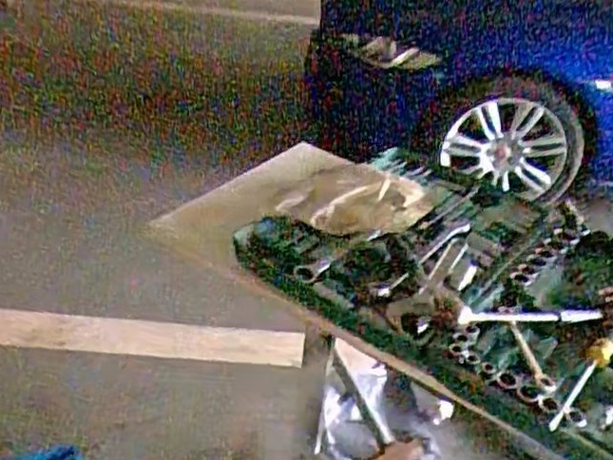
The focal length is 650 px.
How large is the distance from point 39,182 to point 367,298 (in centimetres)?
50.9

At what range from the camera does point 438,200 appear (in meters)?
1.041

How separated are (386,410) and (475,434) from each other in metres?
0.172

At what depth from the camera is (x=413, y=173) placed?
111.6 centimetres

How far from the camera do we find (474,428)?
110.6cm

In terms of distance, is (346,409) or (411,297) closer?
(411,297)

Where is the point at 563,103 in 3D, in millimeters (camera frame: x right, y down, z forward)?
(756, -374, 1889)

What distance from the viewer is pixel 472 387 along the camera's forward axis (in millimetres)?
733

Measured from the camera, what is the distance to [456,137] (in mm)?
2148

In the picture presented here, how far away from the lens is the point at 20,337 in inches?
81.05

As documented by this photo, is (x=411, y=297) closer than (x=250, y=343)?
Yes

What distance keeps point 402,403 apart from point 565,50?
1.041m

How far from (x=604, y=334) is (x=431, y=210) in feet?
1.023

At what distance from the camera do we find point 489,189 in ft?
3.531

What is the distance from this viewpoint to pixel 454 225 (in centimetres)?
97.0

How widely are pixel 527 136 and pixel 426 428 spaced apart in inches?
48.40

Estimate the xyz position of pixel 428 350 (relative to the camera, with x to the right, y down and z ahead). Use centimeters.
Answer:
(14.4, 14.2, 76.3)

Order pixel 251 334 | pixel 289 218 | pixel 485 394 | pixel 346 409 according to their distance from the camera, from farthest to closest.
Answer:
pixel 251 334, pixel 346 409, pixel 289 218, pixel 485 394

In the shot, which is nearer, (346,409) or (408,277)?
(408,277)

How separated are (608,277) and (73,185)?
0.770m

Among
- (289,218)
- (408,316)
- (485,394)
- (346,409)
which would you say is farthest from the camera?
(346,409)

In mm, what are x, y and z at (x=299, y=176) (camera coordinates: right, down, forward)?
(-11, -90, 1097)

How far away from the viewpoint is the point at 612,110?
1849 mm
